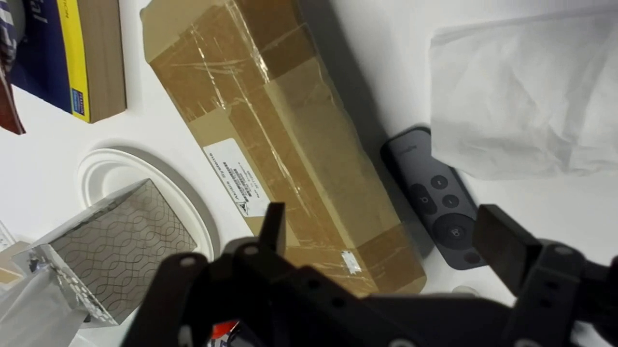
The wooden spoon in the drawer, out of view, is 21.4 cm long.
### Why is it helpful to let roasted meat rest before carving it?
Resting lets the juices settle through the meat so that less runs out when it is cut.

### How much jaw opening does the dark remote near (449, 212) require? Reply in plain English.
The true width of the dark remote near (449, 212) is 4.8 centimetres.

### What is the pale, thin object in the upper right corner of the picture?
It is a white napkin or sheet of tissue paper.

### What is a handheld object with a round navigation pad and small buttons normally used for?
It is normally used to control a TV or media player from across the room.

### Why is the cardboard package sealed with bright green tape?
The tape on the cardboard package is actually brown, not bright green.

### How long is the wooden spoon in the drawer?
The wooden spoon is 21.4 cm long.

